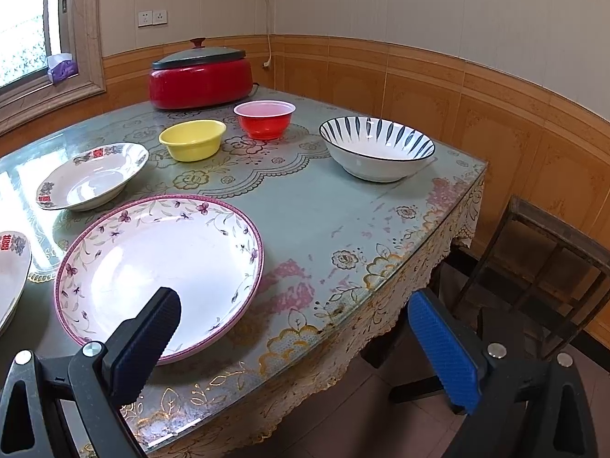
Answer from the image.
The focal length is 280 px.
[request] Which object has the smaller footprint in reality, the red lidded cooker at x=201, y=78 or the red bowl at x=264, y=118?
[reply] red bowl
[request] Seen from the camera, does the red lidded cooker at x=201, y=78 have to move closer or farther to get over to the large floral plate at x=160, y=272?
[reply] closer
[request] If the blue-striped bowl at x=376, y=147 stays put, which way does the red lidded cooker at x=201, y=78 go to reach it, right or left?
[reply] right
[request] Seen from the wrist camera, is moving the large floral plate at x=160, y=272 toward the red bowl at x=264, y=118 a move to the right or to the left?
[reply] right
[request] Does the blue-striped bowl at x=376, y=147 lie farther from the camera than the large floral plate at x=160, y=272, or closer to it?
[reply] farther
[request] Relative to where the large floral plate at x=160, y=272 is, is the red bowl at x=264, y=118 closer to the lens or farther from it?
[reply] farther
